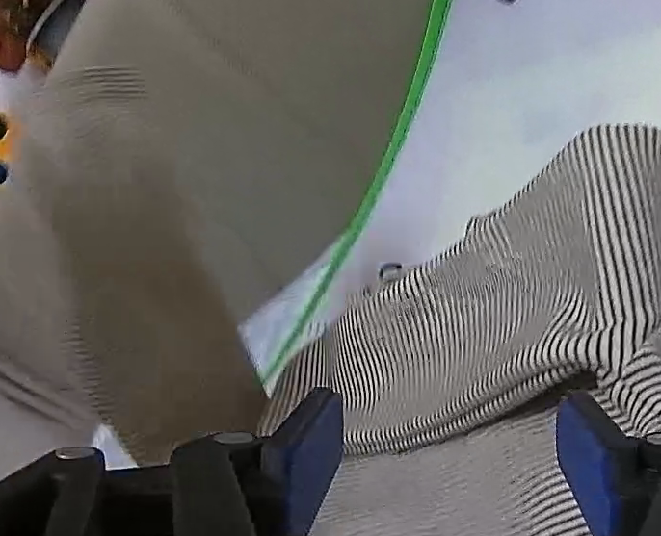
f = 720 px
<question>I'd like the distance from the camera to pixel [0, 500]. Give it in mm.</question>
<answer>81 millimeters</answer>
<question>I'd like the distance from the camera to pixel [59, 425]. Give it in mm.</question>
<answer>1824 millimeters</answer>
<question>I'd like the distance from the camera to pixel [513, 404]. Give it in mm.</question>
<answer>295 millimeters</answer>
<question>I'd like the distance from the camera to pixel [102, 8]. Give it in mm.</question>
<answer>631 millimeters</answer>
<question>I'd like the distance from the camera to pixel [430, 431]. Give it in mm.</question>
<answer>327 millimeters</answer>
<question>I'd like the distance from the camera to pixel [461, 467]. Give it in mm.</question>
<answer>305 millimeters</answer>
